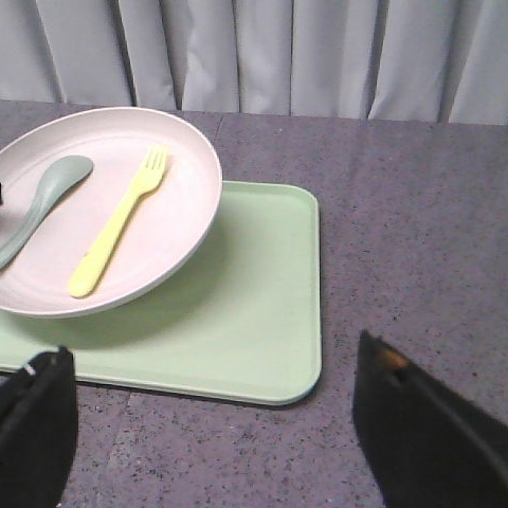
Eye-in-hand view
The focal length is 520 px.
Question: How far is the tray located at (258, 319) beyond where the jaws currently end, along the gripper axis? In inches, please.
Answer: 10.4 inches in the pointing direction.

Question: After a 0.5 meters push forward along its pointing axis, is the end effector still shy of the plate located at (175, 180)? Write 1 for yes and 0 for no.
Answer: 0

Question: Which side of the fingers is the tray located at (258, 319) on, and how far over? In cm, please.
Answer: Roughly 4.0 centimeters to the right for the tray located at (258, 319).

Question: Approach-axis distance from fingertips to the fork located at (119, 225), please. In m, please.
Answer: Roughly 0.321 meters.

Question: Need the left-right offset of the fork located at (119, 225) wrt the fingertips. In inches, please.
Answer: About 3.0 inches to the left, I think.

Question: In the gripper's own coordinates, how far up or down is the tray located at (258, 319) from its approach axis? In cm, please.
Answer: For the arm to point straight at the tray located at (258, 319), its up/down shift in the tool frame is 13.0 centimeters down.

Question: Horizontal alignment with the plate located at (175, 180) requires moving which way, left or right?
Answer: That's left.

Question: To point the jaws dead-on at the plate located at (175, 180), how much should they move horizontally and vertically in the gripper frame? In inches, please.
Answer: To line the gripper up with the plate located at (175, 180) in its own frame, it should move 1.2 inches to the left and 1.5 inches down.

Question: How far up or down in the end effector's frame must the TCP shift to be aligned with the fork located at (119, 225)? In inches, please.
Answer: The TCP, moving up or down in the end effector's frame to center on the fork located at (119, 225), needs to go 2.8 inches down.

